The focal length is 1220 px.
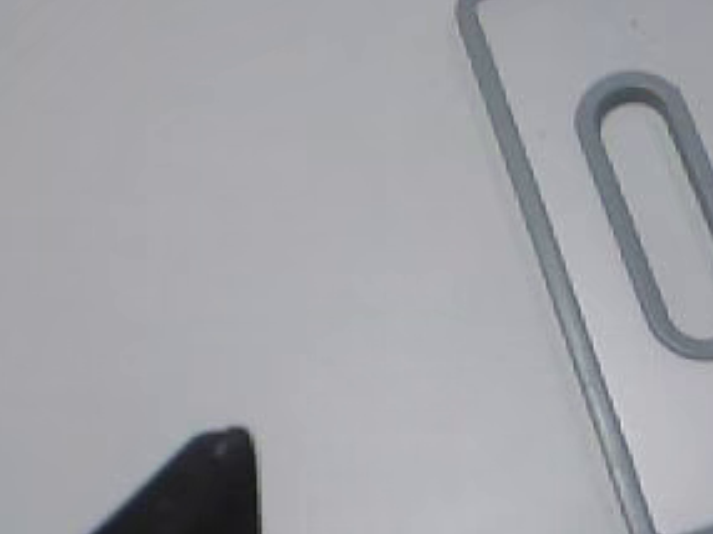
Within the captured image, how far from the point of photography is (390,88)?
45.6 cm

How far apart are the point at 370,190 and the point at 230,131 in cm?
6.1

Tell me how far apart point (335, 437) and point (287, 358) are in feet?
0.109

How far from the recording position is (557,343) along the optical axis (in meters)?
0.410

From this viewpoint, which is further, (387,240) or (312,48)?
(312,48)

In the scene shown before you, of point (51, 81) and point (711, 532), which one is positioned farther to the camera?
point (51, 81)

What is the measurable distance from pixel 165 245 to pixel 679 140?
18.8 centimetres

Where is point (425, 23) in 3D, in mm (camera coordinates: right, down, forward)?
(26, -93, 462)

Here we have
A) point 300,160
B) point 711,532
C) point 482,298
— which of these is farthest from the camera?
point 300,160

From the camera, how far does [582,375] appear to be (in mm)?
399

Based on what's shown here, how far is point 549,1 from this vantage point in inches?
17.61

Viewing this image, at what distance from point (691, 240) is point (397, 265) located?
103mm

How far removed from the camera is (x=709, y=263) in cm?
40.5

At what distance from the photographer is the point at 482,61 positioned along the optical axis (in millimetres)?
445

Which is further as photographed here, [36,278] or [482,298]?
[36,278]

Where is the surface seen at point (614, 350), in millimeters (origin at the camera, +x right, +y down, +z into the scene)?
(85, 28, 398)

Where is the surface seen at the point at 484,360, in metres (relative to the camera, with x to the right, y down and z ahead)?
(0.043, 0.032, 0.413)

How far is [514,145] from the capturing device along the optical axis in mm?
432

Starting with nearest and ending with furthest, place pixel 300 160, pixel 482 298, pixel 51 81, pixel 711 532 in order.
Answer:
pixel 711 532, pixel 482 298, pixel 300 160, pixel 51 81

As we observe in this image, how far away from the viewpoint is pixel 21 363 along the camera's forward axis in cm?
44.9

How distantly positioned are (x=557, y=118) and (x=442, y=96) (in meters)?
0.045

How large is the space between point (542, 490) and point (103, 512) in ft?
0.480

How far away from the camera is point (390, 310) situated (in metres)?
0.426
